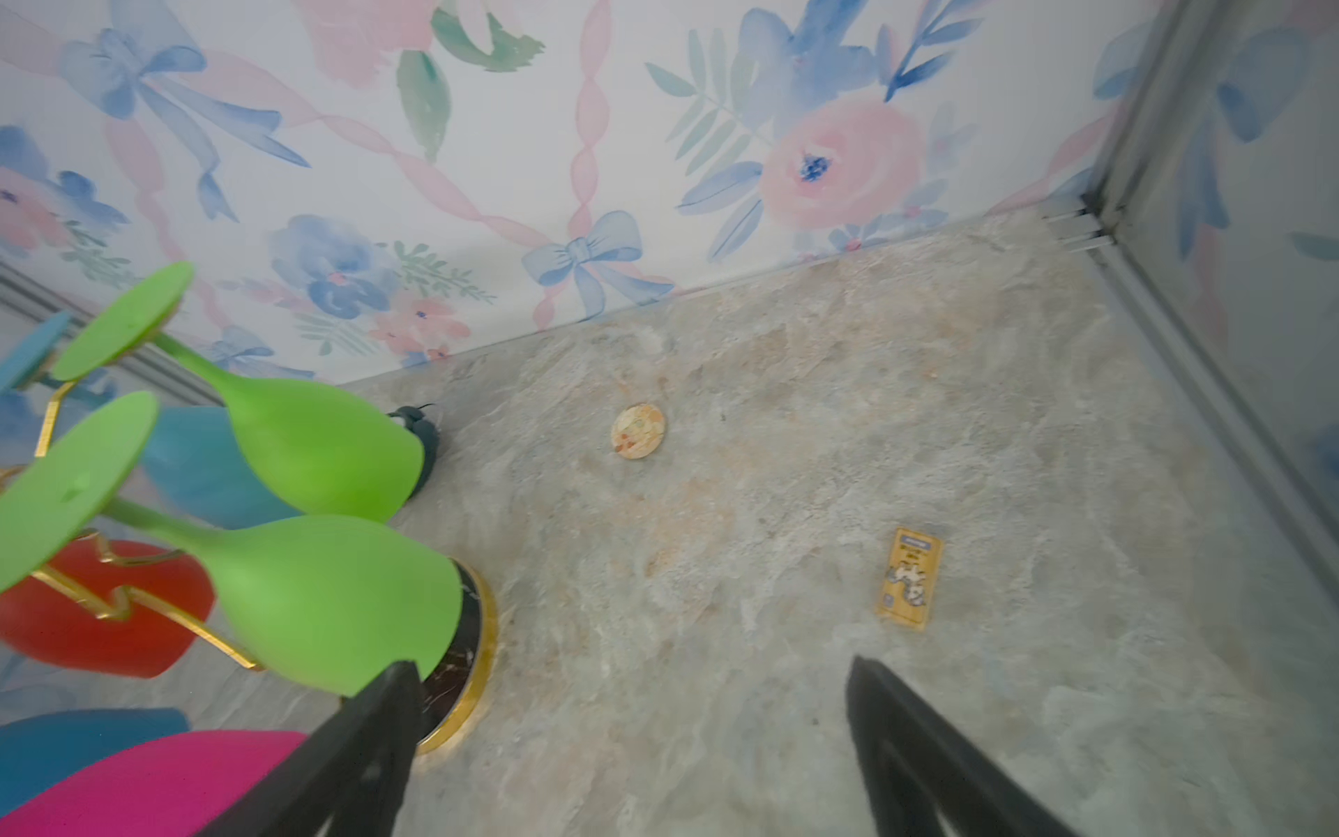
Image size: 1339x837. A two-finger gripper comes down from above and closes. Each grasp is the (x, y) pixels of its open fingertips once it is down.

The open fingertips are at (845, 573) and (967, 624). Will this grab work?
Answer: Yes

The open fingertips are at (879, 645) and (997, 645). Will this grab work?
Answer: No

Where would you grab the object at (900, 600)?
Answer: [[870, 565], [950, 596]]

